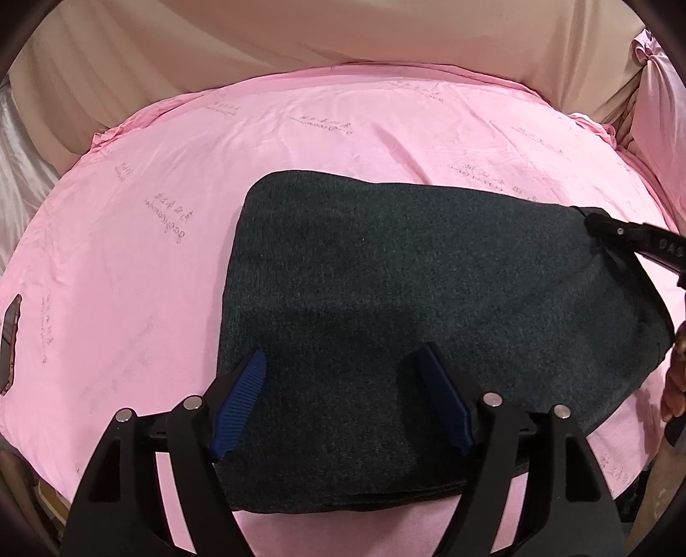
The depth of the point at (252, 172) is 24.2 cm.
For the point at (290, 483) versus the pink bed sheet located at (172, 180), closer to the camera is the point at (290, 483).
The nearer to the camera, of the point at (261, 452) and the pants located at (407, 308), is the point at (261, 452).
